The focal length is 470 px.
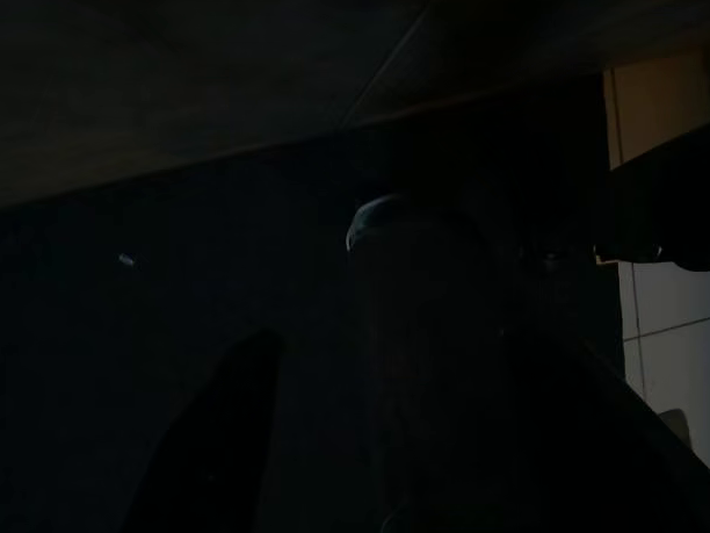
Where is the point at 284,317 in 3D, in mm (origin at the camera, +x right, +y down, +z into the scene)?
(-91, 66, 609)

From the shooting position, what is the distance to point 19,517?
0.623 metres

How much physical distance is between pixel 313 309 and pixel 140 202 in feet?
0.814

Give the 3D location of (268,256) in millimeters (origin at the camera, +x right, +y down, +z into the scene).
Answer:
(-110, -13, 598)

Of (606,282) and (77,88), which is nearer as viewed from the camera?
(77,88)

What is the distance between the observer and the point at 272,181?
57.8 centimetres

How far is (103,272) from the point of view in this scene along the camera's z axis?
0.583m

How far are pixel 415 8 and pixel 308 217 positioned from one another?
1.329 feet

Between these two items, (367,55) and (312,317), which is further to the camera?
(312,317)

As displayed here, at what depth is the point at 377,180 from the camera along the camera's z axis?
1.943ft

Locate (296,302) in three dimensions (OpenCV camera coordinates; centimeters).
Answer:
(-7.6, 4.7, 61.1)

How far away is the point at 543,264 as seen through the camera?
2.061ft

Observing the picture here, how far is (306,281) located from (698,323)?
67.2 cm

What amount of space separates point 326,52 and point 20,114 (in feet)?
0.506

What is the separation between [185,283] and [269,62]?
1.384 feet

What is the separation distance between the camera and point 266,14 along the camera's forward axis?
17.3 centimetres

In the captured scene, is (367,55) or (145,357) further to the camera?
(145,357)

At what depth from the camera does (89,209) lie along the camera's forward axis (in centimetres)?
56.5

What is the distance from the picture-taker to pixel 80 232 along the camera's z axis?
0.571 meters

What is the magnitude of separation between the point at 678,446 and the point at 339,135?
0.527 m

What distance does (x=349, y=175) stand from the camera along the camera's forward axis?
23.04 inches
